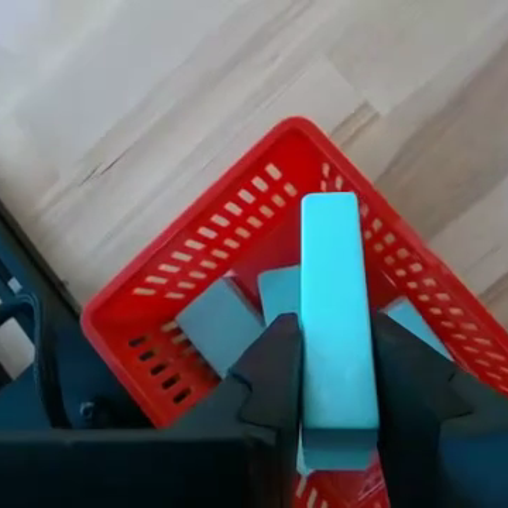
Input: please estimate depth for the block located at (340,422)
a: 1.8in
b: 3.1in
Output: b
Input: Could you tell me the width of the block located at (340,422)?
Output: 0.5in
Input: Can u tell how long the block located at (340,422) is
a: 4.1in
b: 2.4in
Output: b
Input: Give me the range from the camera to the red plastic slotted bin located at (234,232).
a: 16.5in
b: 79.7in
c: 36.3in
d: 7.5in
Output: d
